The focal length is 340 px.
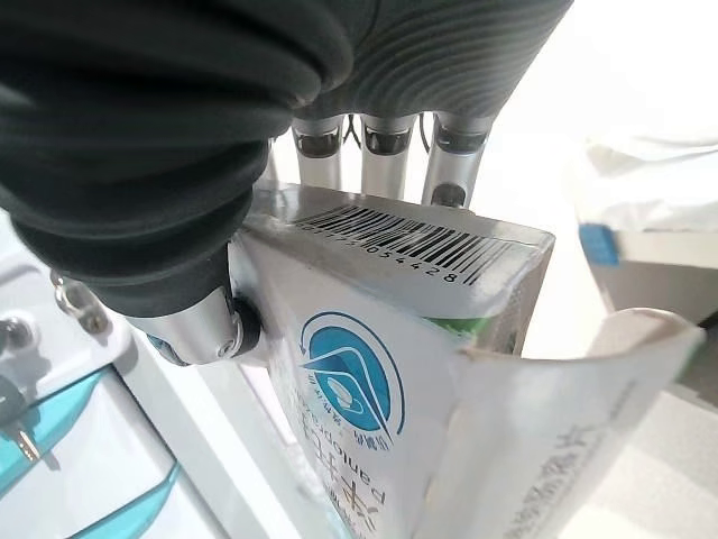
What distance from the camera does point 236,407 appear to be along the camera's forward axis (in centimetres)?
26.1

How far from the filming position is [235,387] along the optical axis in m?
0.265

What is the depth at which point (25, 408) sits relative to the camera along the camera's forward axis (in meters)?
0.199

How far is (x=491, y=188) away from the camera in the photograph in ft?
2.888

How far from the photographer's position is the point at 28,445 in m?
0.197

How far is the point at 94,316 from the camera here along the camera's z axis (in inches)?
8.42

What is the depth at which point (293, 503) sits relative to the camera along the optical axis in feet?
0.912

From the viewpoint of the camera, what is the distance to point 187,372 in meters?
0.237

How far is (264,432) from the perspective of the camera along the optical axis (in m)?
0.275
